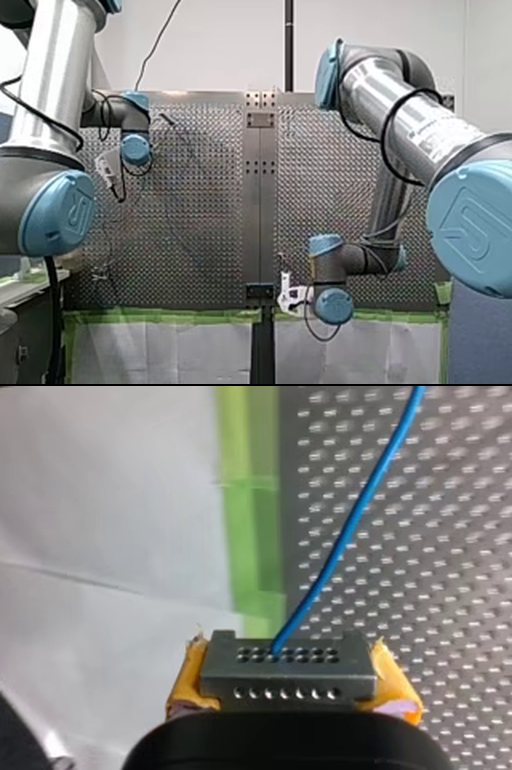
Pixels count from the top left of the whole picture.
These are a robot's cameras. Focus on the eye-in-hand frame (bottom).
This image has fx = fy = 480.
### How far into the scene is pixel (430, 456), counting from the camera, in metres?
0.341 m, roughly.

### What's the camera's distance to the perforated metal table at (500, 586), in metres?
The camera is 0.358 m from the perforated metal table at (500, 586).

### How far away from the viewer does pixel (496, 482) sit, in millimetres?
Approximately 331 mm.

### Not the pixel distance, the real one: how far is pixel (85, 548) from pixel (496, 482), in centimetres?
37.8 cm

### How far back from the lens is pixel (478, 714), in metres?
That's 0.405 m.

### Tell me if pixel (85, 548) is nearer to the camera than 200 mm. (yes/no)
No

